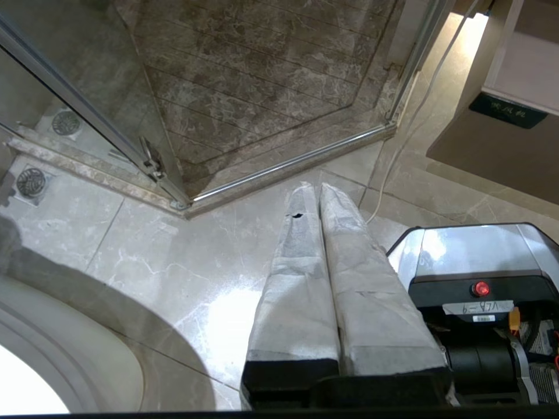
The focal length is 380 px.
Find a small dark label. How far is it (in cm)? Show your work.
Location: (508, 110)
Opposite edges: (473, 100), (540, 122)
Size in the image = √((540 - 473)² + (122 - 100)²) = 71 px
True size ≈ 9.5 cm
Depth = focal length · true size / size in the image = 380 · 9.5 / 71 = 50.8 cm
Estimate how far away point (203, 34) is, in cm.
108.6
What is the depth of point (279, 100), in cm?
101.2
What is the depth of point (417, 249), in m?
0.68
